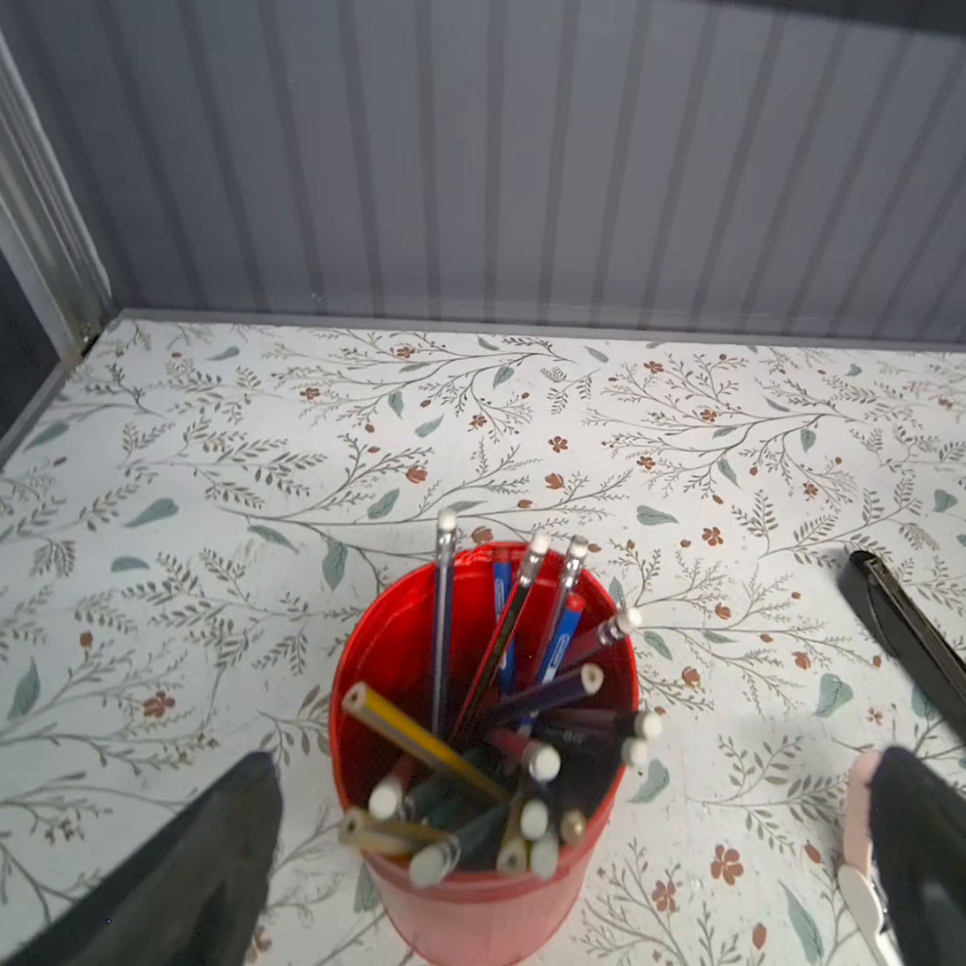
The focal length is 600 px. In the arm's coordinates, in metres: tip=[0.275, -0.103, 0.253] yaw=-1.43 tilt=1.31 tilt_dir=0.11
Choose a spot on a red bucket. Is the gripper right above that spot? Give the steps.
Red bucket: pixel (480, 919)
Going straight down, the gripper lands: below the picture
Error right in the picture ≈ -0.013 m
Error up in the picture ≈ 0.010 m
Picture right, in the arm's axes = (cos(yaw), sin(yaw)) = (cos(-1.43), sin(-1.43)) = (0.140, -0.990)
Picture up, in the arm's axes = (-sin(yaw), cos(yaw)) = (0.990, 0.140)
Move = error right × picture right + error up × picture up = -0.013 × (0.140, -0.990) + 0.010 × (0.990, 0.140) = (0.008, 0.014) m
Goal = tip + move = (0.275, -0.103) + (0.008, 0.014) = (0.283, -0.089) m
Distance to move = √(0.008² + 0.014²) = 0.016 m
Lined up (within 0.02 m)? 0.016 < 0.02, so yes
